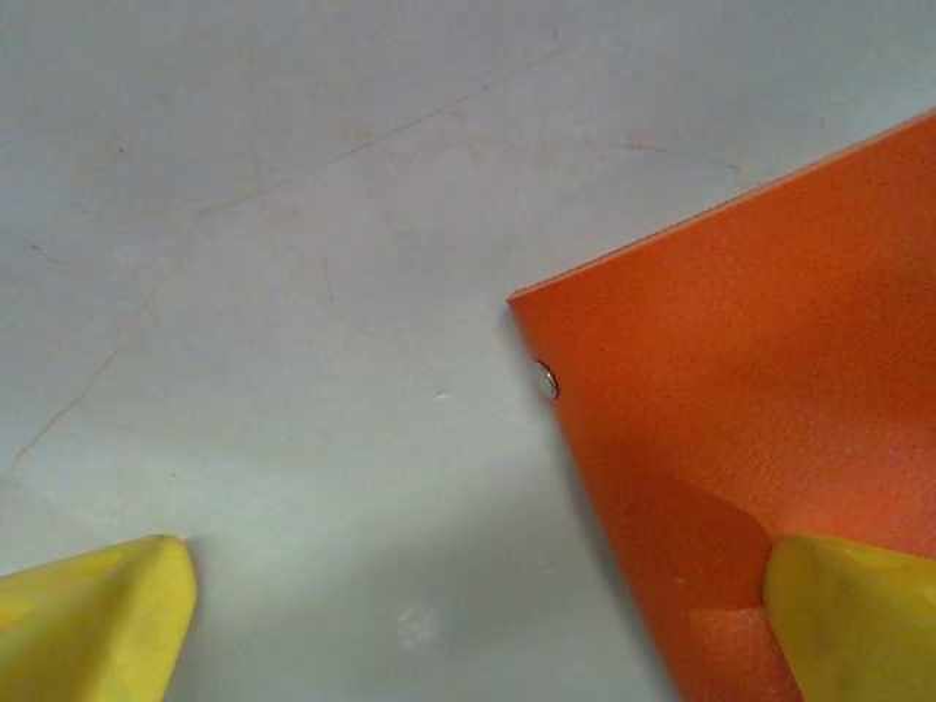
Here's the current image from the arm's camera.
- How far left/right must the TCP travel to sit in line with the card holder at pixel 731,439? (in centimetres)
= right 3.9
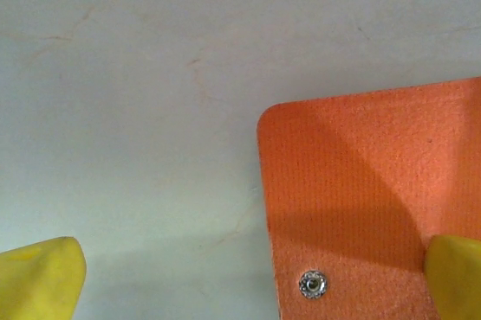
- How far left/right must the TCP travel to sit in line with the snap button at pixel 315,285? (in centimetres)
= right 1.7
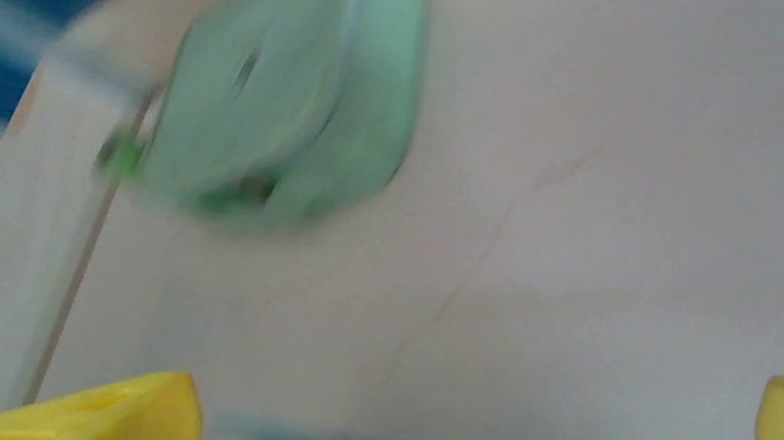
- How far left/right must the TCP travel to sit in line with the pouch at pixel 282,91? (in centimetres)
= left 14.5
